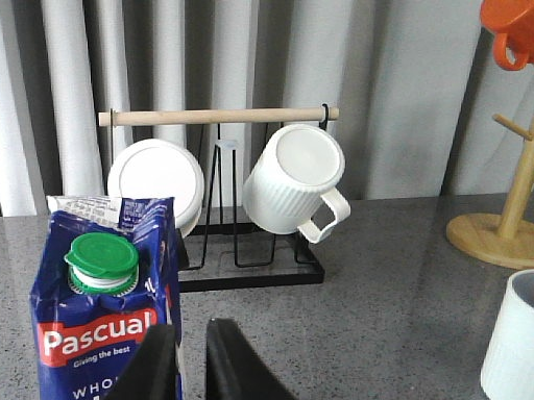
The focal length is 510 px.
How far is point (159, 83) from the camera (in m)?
0.652
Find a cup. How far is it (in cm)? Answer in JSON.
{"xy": [299, 167], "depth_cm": 48.2}
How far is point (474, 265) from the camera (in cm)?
60.4
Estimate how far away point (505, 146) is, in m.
0.762
